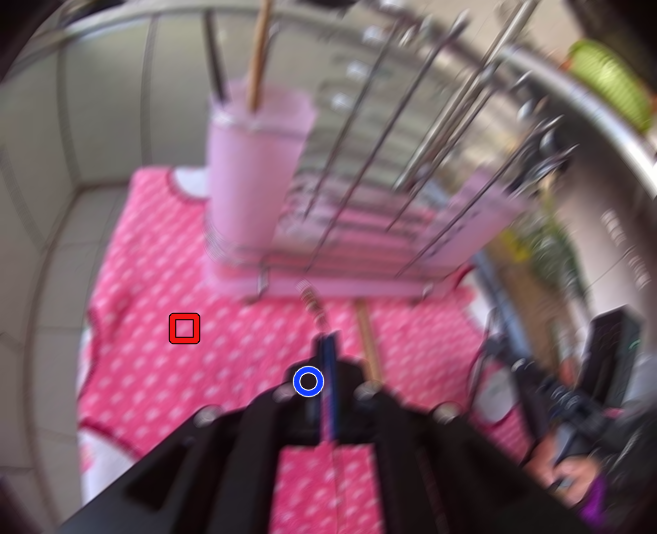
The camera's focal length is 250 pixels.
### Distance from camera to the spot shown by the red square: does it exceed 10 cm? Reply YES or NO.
YES.

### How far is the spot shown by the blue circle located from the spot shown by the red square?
The segment joining the spot shown by the blue circle and the spot shown by the red square has a length of 15.0 cm.

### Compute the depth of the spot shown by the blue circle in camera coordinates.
The spot shown by the blue circle sits 8.8 cm from the camera.

